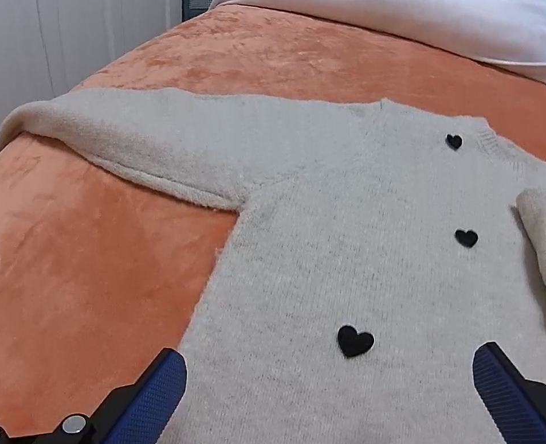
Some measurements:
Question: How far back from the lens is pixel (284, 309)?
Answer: 7.5 inches

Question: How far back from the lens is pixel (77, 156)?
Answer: 11.5 inches

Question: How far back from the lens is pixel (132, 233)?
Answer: 9.2 inches

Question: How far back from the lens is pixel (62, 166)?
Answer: 11.1 inches

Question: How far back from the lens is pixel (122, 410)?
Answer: 3.0 inches

